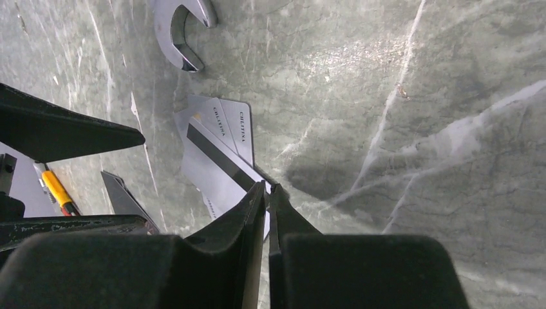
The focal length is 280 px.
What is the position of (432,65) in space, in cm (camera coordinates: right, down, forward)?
(5.3, -3.0, 9.6)

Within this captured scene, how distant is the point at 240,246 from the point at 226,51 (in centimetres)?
11.4

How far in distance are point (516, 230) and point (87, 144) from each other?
0.769ft

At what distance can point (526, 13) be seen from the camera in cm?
7.8

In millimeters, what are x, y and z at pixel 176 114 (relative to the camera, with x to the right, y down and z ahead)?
(-72, -27, 197)

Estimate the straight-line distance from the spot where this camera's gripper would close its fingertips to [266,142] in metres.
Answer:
0.026

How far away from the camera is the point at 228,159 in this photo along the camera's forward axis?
0.585ft

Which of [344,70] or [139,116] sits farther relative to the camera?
[139,116]

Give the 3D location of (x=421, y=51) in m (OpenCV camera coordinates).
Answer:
(0.050, -0.035, 0.096)

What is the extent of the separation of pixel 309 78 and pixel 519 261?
10.7 cm

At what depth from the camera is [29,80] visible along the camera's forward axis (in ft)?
1.303

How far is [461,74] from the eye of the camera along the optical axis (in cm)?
9.2

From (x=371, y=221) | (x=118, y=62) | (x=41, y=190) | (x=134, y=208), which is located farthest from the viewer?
(x=41, y=190)

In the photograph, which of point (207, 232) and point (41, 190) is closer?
point (207, 232)

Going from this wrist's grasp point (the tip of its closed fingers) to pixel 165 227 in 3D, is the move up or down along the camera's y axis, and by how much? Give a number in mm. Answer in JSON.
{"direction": "down", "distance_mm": 57}

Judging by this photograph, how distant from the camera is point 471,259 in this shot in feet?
0.362

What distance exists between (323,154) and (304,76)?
0.038 m

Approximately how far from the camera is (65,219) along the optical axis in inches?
5.87

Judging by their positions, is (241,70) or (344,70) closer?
(344,70)

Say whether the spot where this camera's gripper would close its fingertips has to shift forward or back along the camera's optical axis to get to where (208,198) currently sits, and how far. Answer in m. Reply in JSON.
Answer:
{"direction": "forward", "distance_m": 0.059}

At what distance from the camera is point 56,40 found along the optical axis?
11.37 inches

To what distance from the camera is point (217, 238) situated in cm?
7.5

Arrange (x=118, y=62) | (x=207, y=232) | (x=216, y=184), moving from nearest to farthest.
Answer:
(x=207, y=232), (x=216, y=184), (x=118, y=62)

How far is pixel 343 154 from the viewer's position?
0.425ft

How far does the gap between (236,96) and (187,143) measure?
64 millimetres

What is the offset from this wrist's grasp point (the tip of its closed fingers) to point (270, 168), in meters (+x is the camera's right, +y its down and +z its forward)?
(0.001, -0.010, 0.012)

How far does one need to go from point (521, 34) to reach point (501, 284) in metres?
0.091
